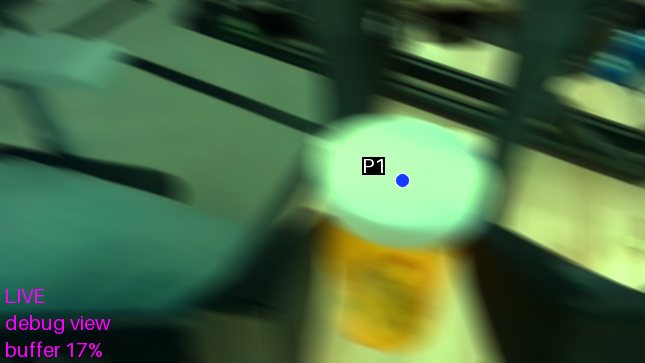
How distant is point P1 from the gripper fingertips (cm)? 2.7 cm.
